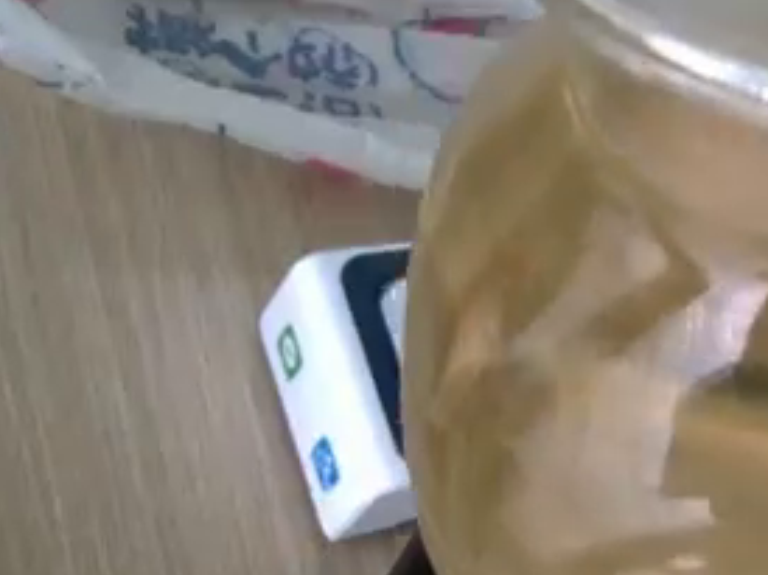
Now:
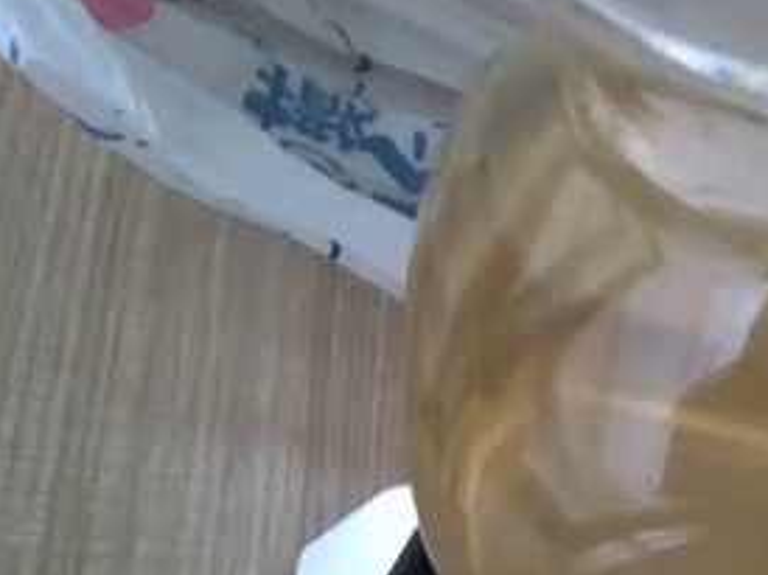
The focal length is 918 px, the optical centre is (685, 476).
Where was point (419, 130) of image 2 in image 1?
[248, 29]
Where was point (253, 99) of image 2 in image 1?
[130, 35]
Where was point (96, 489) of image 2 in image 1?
[128, 304]
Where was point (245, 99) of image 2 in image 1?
[125, 37]
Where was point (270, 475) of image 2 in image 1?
[225, 280]
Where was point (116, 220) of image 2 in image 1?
[76, 140]
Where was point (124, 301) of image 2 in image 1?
[101, 191]
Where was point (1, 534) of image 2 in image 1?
[87, 336]
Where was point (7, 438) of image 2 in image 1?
[68, 284]
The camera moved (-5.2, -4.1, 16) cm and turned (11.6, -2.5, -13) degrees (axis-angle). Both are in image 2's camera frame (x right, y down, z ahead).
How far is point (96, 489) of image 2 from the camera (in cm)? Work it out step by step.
Match in image 1: (128, 304)
Lens distortion: small
Corrected for the turn = (128, 304) rotated by (-11.6, 2.5, 13) degrees = (226, 383)
Parallax in x = 226 - 96 = 130 px
Pixels from centre = 226 - 685 = -459 px
Depth = (focal length * move right - pixels from centre * move ahead) / parallax = (918 * (-5.2) - (-459) * 16) / 130 = (-4773.6 - (-7344)) / 130 = 2570.4 / 130 = 19.8 cm
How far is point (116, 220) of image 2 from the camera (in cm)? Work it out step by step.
Match in image 1: (76, 140)
Lens distortion: too large to triangulate
Depth by eye ~ 22.5 cm
